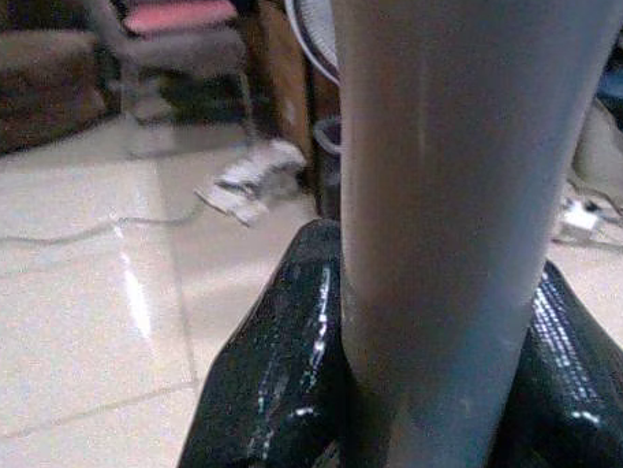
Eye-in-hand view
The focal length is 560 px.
what is distance of point [328, 329] to the camera
I need it in millimeters.
63 mm

what is distance of point [474, 445] to the camera
I need it in millimeters.
63 mm

what is distance of point [291, 288] to the camera
I need it in millimeters.
69 mm

what is distance of point [94, 398] to the camera
I need it in millimeters.
1021 mm

what is distance of point [510, 385] to the camera
I need it in millimeters.
62 mm

what is distance of point [548, 335] to the camera
I need it in millimeters.
65 mm

Quick check: how far is point [328, 329] from point [491, 434]? I need it in millimeters.
23 mm

what's the real distance point [510, 385] to point [474, 445]
I need it in millimeters.
8 mm

